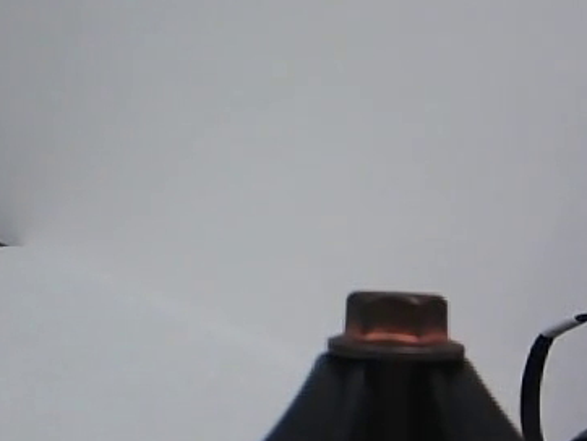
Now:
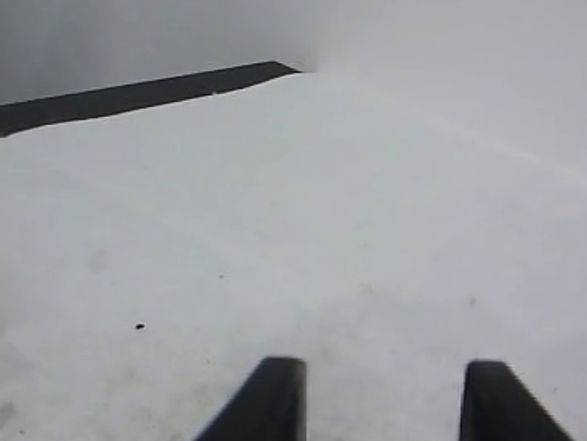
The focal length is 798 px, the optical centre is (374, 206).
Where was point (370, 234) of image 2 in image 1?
[54, 428]
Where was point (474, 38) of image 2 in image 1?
[187, 218]
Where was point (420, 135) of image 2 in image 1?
[129, 313]
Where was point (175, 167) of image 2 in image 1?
out of view
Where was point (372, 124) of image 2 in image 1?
[77, 302]
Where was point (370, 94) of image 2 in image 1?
[80, 270]
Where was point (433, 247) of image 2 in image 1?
[124, 438]
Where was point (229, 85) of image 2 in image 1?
out of view
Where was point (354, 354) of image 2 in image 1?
out of view
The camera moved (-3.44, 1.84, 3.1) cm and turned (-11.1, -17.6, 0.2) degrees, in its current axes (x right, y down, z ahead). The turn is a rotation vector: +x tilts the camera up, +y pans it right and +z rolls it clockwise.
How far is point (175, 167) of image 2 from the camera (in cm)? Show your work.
In image 1: out of view, so can't triangulate
Depth ~ 59.2 cm
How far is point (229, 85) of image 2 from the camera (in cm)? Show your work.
In image 1: out of view, so can't triangulate
Depth ~ 79.8 cm
